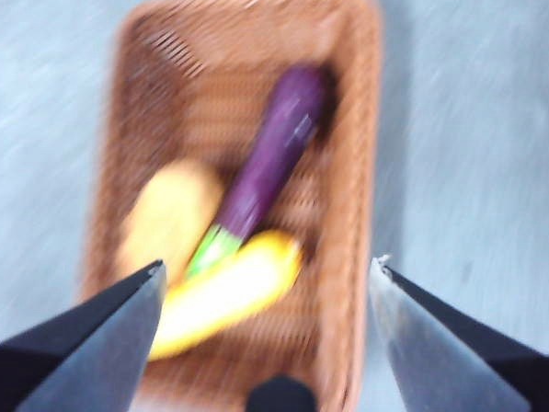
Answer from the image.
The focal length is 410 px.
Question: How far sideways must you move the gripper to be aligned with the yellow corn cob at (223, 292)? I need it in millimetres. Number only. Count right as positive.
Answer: -34

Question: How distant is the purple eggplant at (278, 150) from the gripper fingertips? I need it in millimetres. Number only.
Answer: 147

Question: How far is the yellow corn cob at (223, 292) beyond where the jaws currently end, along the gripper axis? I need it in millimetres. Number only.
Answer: 113

